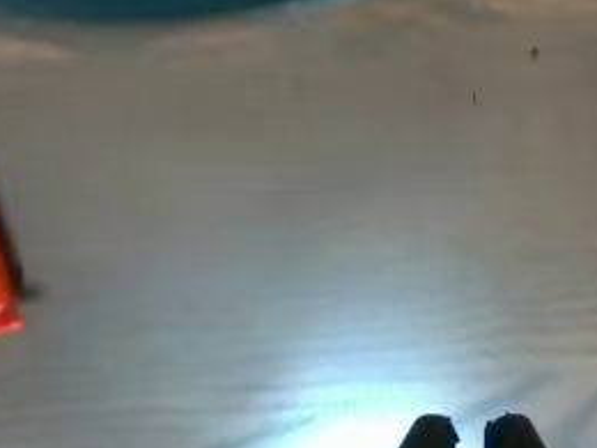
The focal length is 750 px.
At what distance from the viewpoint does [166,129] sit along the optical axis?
366 mm

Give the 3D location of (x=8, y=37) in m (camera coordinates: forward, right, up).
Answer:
(0.364, -0.125, 0.083)

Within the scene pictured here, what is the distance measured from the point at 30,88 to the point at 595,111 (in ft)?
0.88

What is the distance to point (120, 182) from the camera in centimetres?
36.8

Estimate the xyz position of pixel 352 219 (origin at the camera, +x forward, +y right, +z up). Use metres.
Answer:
(0.367, 0.027, 0.002)

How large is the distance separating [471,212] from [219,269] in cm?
12.4

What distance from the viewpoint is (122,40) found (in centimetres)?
36.2

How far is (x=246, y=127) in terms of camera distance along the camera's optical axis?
1.196ft

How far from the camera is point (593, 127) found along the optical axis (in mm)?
360

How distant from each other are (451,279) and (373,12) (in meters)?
0.14

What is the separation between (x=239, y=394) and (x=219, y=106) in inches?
5.38

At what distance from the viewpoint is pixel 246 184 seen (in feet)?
1.20

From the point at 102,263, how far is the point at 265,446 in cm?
11.6

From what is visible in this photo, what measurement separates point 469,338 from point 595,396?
0.249ft

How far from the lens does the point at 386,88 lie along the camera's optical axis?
14.22 inches

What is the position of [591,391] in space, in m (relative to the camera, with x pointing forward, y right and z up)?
(0.372, 0.152, -0.089)

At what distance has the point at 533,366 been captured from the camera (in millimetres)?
371

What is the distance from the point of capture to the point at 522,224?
1.197ft
